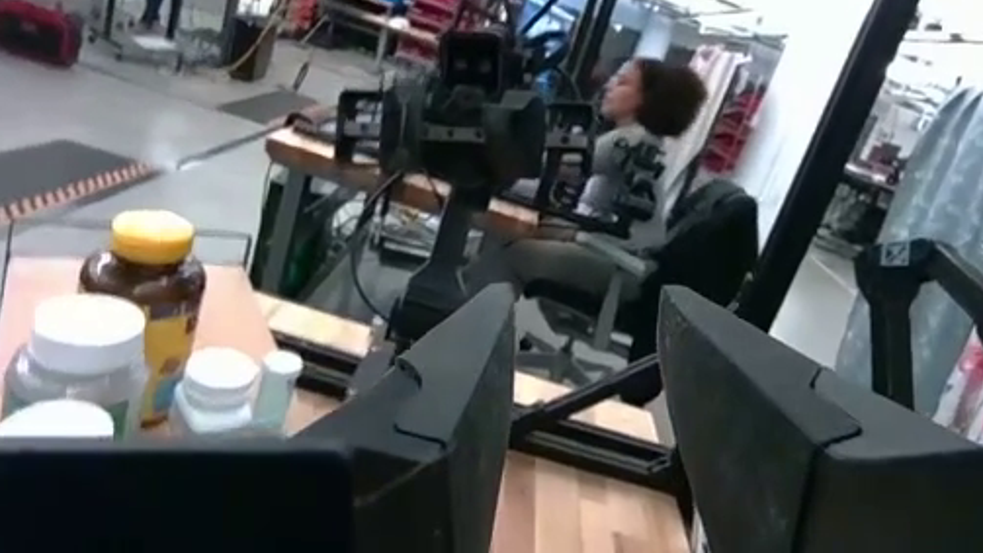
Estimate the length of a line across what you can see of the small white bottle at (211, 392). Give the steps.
Actual size ≈ 4.3 cm
Endpoints: (177, 387), (250, 398)
Apparent size = √((250 − 177)² + (398 − 387)²) = 74 px
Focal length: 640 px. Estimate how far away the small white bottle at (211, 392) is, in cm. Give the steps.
Depth = focal length × actual size / apparent size = 640 × 4.3 / 74 = 37.2 cm
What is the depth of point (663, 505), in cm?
75.9
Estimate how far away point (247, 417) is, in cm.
37.9
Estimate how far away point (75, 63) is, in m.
4.604
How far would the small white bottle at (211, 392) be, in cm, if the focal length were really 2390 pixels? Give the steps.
Depth = focal length × actual size / apparent size = 2390 × 4.3 / 74 = 138.9 cm
